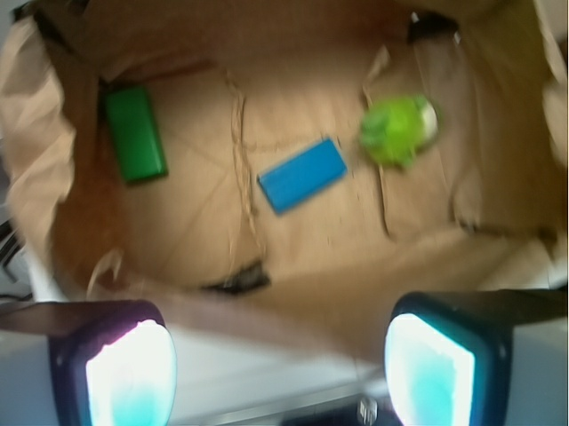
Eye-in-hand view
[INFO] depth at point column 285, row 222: 235 millimeters
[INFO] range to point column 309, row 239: 234 millimeters
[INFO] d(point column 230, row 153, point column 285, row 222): 71 millimeters
